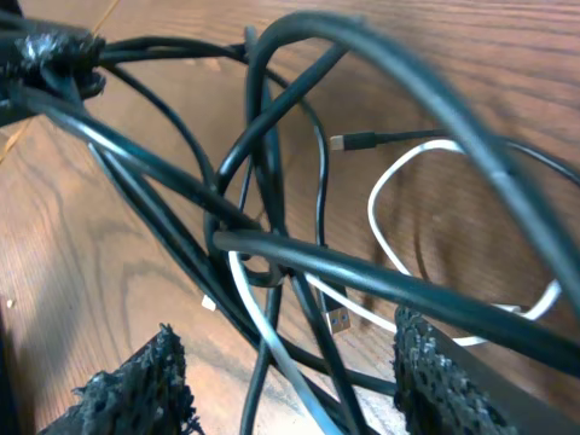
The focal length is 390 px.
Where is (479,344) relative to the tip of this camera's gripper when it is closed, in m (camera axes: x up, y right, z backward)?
(-0.023, 0.089, -0.084)

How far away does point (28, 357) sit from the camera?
1.262 feet

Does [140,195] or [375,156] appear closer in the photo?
[140,195]

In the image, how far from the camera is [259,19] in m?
0.413

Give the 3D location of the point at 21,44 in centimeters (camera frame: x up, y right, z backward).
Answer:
(5.1, -7.9, -11.1)

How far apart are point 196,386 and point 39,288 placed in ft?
0.945

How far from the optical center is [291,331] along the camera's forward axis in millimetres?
233

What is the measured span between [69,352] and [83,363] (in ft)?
0.099

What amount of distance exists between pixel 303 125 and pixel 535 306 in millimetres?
196

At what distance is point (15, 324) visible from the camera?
43.0 cm

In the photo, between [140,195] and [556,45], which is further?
[556,45]

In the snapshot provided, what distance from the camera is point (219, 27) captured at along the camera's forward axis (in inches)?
18.02

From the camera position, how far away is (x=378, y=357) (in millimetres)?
199

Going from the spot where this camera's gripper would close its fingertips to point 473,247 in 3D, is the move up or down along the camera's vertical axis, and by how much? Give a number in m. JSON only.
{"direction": "up", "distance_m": 0.020}

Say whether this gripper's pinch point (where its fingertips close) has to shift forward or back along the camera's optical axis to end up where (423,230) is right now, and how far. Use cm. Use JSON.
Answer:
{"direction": "forward", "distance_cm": 12.0}

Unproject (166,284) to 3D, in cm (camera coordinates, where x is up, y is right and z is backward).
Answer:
(-5.4, -10.0, -31.4)

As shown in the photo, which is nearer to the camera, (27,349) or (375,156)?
(375,156)

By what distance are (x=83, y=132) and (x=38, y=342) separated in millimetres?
383

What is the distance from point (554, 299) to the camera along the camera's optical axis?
0.170 m

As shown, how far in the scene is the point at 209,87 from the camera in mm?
410

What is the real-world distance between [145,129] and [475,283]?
0.389 metres

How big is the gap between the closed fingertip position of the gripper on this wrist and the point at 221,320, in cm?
18.0

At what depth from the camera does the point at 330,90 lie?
304 mm

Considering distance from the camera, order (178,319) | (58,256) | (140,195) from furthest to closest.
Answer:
(58,256)
(178,319)
(140,195)

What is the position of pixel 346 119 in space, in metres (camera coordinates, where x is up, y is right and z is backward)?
(0.070, 0.040, -0.281)

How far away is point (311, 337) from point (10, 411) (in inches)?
12.41

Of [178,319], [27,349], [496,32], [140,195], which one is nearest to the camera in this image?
[140,195]
